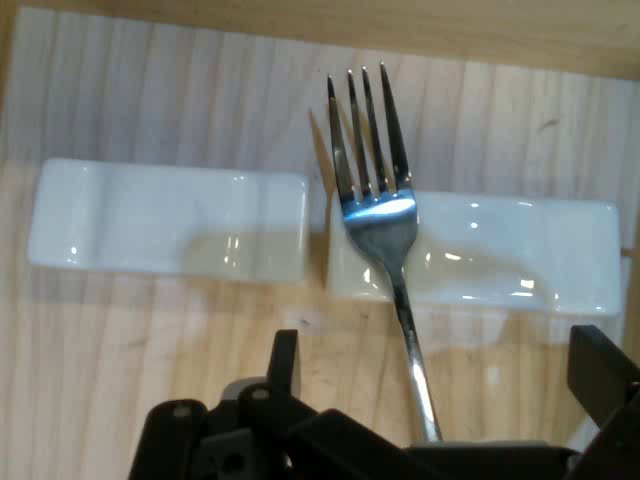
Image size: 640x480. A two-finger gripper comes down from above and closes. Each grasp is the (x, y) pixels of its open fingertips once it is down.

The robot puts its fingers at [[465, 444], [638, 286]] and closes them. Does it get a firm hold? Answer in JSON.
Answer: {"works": false, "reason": "slips"}

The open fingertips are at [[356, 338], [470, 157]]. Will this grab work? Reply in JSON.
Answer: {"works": true}

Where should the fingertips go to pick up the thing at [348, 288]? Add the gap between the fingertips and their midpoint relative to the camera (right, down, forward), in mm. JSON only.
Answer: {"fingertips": [[350, 329], [513, 167]], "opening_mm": 88, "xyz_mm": [43, 4, 233]}

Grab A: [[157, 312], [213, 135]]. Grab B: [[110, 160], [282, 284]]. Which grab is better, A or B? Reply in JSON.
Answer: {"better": "A", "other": "too_narrow"}

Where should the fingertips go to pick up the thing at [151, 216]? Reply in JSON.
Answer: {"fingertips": [[174, 302], [186, 141]]}

